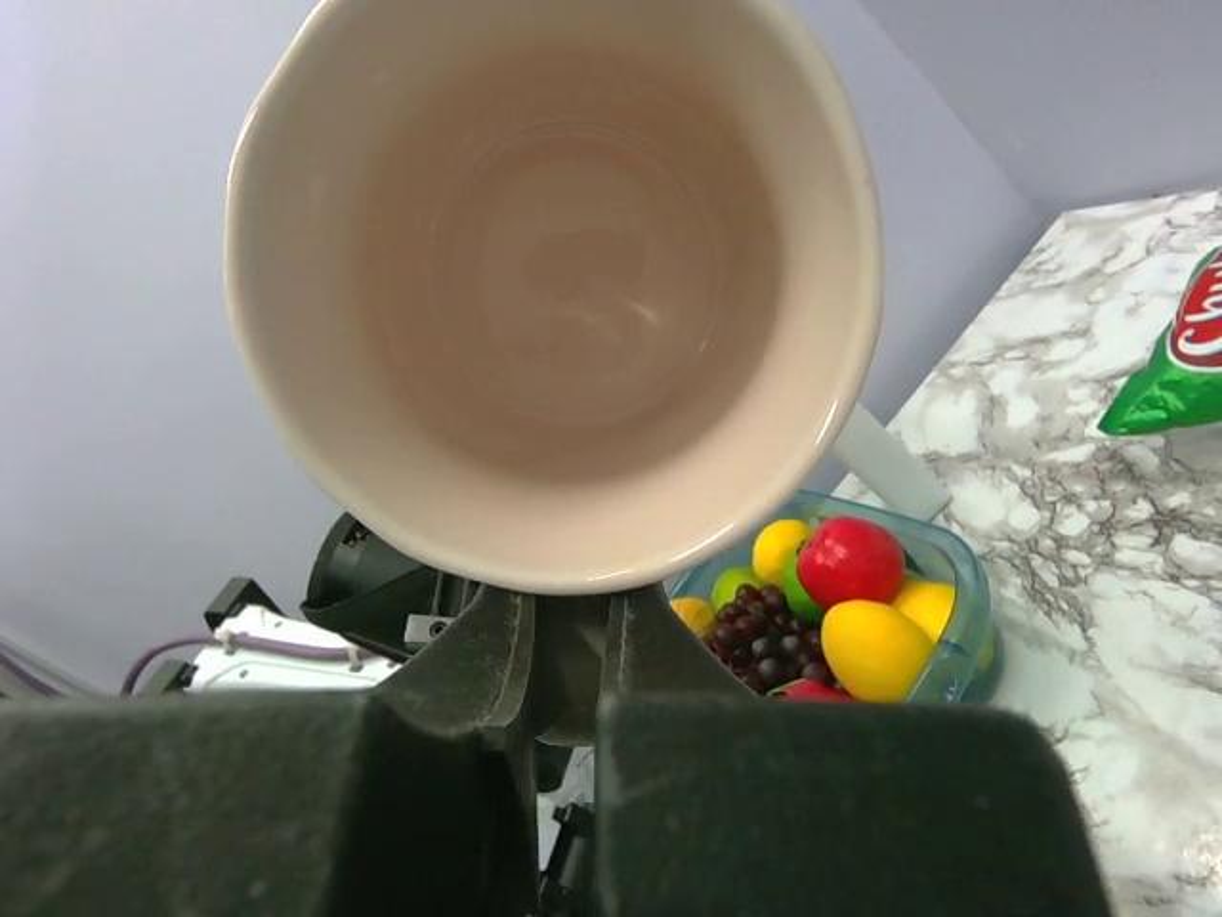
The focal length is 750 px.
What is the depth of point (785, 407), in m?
0.117
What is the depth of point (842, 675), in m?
0.505
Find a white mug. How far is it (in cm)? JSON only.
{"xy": [554, 258], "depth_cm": 15.9}
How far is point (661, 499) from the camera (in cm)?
12.7
